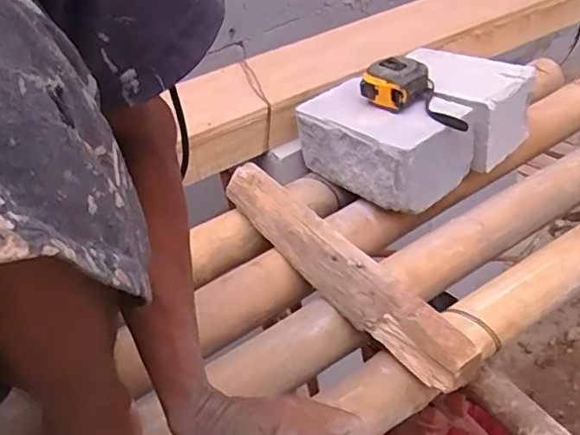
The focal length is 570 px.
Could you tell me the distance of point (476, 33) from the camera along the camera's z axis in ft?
2.834

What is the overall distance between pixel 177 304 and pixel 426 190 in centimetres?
34.4

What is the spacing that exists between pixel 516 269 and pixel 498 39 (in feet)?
1.559

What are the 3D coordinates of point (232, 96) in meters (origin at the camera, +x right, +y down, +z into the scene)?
(-0.086, -0.183, 0.860)

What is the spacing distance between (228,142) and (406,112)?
0.763 feet

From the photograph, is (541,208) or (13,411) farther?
(541,208)

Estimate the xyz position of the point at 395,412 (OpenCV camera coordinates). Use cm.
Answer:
(9.6, 17.7, 51.2)

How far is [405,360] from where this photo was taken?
1.684 feet

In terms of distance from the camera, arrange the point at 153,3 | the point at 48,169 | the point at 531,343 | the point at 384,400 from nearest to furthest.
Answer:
1. the point at 48,169
2. the point at 153,3
3. the point at 384,400
4. the point at 531,343

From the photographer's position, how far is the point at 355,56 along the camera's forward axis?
0.874 metres

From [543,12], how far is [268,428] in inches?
34.04

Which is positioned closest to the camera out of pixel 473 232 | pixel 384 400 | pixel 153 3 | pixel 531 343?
pixel 153 3

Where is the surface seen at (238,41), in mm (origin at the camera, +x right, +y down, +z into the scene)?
(-104, -359, 1157)

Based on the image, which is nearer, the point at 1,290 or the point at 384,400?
the point at 1,290

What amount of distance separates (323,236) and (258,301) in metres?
0.102

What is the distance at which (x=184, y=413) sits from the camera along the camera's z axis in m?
0.392

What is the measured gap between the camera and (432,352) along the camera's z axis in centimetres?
49.2

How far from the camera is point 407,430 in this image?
814 millimetres

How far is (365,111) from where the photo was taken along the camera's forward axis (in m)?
0.688

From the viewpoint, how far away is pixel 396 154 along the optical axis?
2.004 ft

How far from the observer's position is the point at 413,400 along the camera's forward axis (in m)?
0.516

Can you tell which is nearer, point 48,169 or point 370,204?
point 48,169

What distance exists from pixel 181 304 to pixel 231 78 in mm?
537
